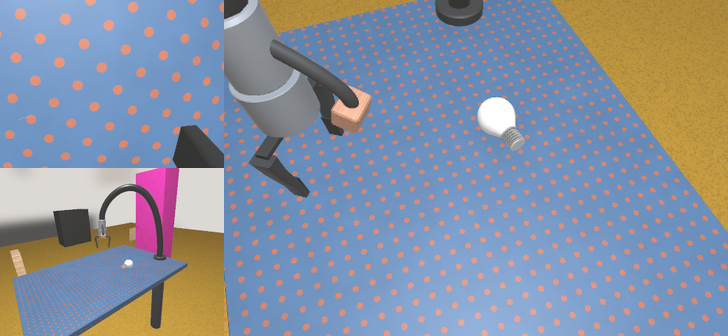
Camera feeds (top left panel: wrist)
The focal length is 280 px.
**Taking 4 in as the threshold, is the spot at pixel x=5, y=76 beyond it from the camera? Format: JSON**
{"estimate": true}

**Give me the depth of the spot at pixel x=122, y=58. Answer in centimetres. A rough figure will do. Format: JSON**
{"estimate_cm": 20}

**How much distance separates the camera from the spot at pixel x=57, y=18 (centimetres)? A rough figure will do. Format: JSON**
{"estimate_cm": 18}

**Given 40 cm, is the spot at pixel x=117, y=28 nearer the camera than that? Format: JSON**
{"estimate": true}

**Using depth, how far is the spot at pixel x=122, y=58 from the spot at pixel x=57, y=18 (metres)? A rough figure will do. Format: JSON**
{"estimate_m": 0.05}

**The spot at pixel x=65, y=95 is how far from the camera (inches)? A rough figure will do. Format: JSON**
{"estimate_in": 8}

